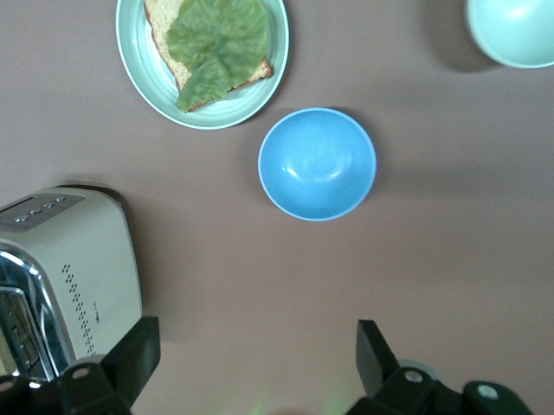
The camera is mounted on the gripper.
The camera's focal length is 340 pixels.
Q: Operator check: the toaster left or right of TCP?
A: My answer: left.
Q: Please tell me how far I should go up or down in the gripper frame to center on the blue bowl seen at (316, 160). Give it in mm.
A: Move 104 millimeters up.
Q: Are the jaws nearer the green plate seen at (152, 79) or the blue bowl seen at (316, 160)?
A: Closer one's the blue bowl.
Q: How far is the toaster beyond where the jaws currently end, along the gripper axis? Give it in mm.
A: Roughly 211 millimeters.
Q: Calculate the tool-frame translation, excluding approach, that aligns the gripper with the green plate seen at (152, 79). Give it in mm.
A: You'd move 147 millimeters left and 202 millimeters up.
